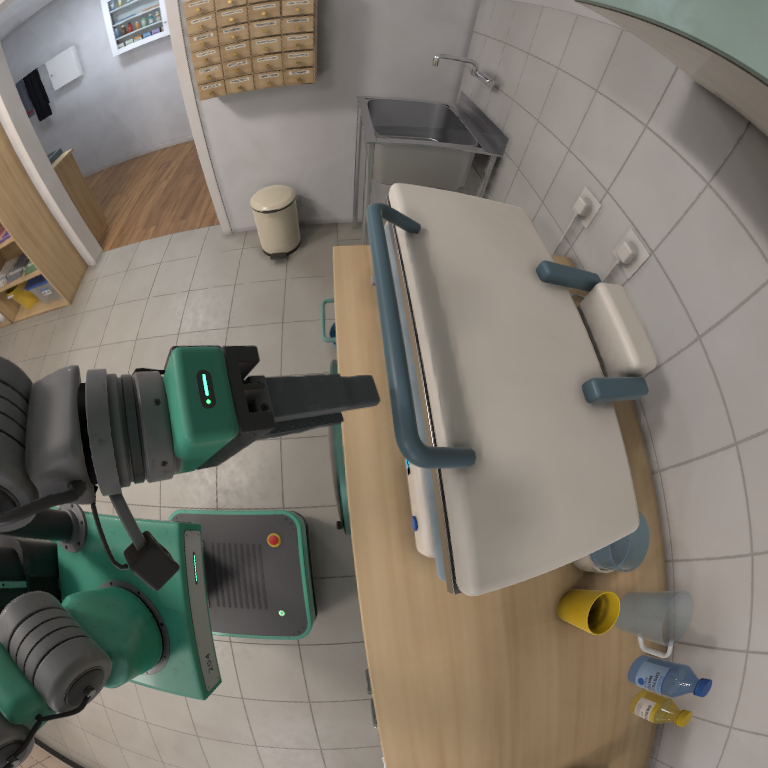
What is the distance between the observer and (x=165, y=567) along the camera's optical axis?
0.444ft

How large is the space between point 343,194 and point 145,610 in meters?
2.051

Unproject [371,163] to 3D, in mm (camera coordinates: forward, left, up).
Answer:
(980, 44, 779)

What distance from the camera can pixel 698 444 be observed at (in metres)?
0.398

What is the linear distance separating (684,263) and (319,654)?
65.55 inches

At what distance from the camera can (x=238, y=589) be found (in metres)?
0.877

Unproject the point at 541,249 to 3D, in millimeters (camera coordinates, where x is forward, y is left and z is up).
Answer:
(489, -271, 232)

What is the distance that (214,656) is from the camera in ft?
1.137

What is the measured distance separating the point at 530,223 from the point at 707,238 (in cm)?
34.9

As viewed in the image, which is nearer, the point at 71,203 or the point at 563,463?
the point at 563,463

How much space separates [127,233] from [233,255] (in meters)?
1.161

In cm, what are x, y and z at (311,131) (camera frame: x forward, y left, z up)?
(131.6, 37.4, 130.1)

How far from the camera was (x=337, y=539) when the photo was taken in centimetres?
121.3

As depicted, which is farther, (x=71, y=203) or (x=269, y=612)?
(x=71, y=203)

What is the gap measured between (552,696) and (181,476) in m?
1.510

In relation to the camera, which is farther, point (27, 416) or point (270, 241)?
point (270, 241)

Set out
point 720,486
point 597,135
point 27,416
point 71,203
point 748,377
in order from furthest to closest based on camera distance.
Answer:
point 71,203, point 597,135, point 720,486, point 748,377, point 27,416

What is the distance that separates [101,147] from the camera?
206.4 centimetres

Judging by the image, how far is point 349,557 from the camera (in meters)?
1.188

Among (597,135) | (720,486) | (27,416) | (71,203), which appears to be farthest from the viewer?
(71,203)

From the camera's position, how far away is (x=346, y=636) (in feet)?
3.428

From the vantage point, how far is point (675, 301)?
1.432 ft

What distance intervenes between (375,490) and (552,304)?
15.03 inches
